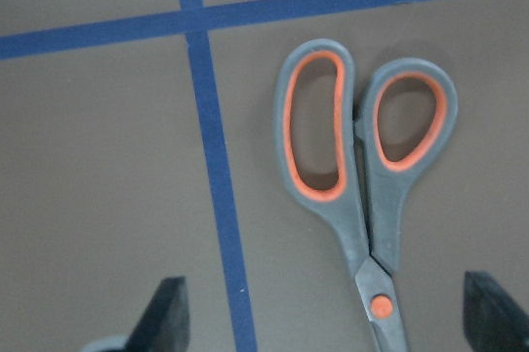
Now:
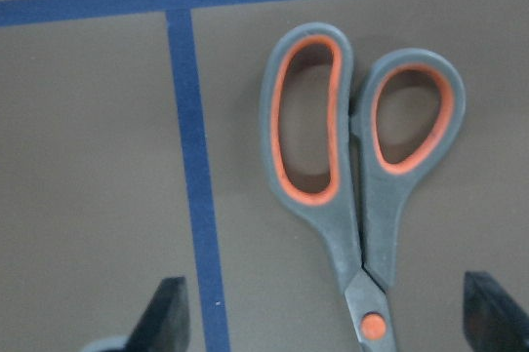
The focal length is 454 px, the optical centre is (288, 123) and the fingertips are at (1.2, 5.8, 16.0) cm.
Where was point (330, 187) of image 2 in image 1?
[338, 185]
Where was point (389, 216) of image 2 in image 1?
[392, 209]
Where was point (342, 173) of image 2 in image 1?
[348, 172]
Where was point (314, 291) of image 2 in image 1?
[328, 277]
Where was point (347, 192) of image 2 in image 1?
[354, 189]
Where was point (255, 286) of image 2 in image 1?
[274, 274]
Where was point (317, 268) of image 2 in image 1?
[329, 256]
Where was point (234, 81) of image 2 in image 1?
[249, 94]
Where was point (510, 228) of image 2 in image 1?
[504, 216]
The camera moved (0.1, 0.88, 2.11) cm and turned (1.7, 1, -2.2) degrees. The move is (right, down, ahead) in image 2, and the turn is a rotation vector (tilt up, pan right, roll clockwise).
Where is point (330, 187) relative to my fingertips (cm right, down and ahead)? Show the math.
Match in image 1: (338, 185)
Lens distortion: small
Without the rotation = (338, 185) rotated by (-1.7, -1, 2.2) degrees = (328, 200)
Disparity in y = 200 − 187 = 13 px
Pixels from centre = 200 − 123 = 77 px
Depth = (focal length × move down − pixels from centre × move ahead) ÷ disparity = (454 × 0.88 − 77 × 2.11) ÷ 13 = (399.52 − 162.47) ÷ 13 = 237.05 ÷ 13 = 18.2 cm
Right of the camera = (x − centre x) × depth ÷ focal length = (330 − 288) × 18.2 ÷ 454 = 1.7 cm
Down from the camera = (y − centre y) × depth ÷ focal length = (187 − 123) × 18.2 ÷ 454 = 2.6 cm
From the fingertips = (right, down, depth) − fingertips = (1.7, 2.6, 18.2) − (1.2, 5.8, 16.0) = (0.5, -3.2, 2.2) cm
Between the fingers? no
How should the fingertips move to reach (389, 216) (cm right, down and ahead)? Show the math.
Match in image 1: (392, 209)
Lens distortion: small
Without the rotation = (392, 209) rotated by (-1.7, -1, 2.2) degrees = (381, 226)
Disparity in y = 226 − 216 = 10 px
Pixels from centre = 226 − 123 = 103 px
Depth = (focal length × move down − pixels from centre × move ahead) ÷ disparity = (454 × 0.88 − 103 × 2.11) ÷ 10 = (399.52 − 217.33) ÷ 10 = 182.19 ÷ 10 = 18.2 cm
Right of the camera = (x − centre x) × depth ÷ focal length = (389 − 288) × 18.2 ÷ 454 = 4.0 cm
Down from the camera = (y − centre y) × depth ÷ focal length = (216 − 123) × 18.2 ÷ 454 = 3.7 cm
From the fingertips = (right, down, depth) − fingertips = (4.0, 3.7, 18.2) − (1.2, 5.8, 16.0) = (2.8, -2.1, 2.2) cm
Between the fingers? no
